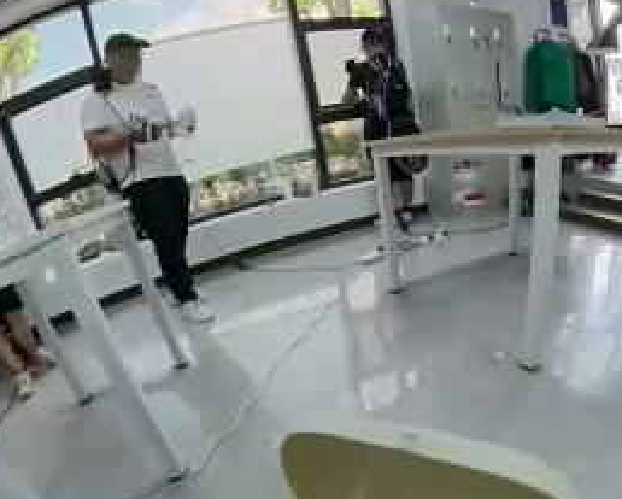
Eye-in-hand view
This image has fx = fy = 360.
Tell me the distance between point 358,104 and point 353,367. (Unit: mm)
2832
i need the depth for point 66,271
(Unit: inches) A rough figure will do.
28
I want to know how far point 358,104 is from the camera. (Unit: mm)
3471
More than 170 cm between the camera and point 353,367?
No.
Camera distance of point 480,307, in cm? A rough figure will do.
154
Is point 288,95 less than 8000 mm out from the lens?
Yes.
